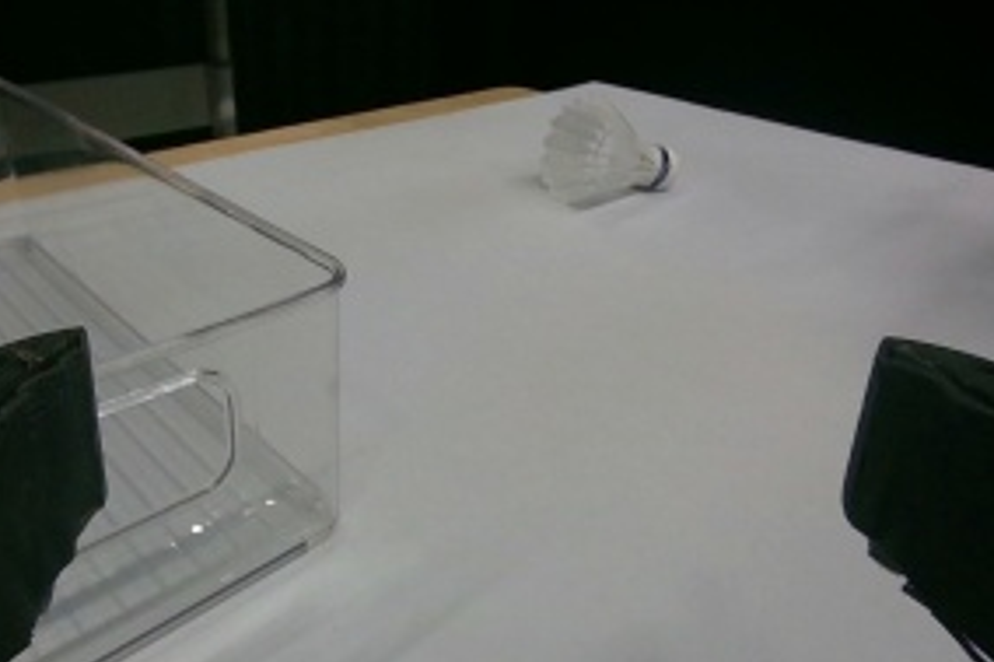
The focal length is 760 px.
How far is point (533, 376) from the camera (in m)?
0.282
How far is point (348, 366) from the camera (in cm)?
28.3
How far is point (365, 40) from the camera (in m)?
1.825
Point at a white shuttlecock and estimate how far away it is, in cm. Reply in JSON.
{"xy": [600, 166], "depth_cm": 43.1}
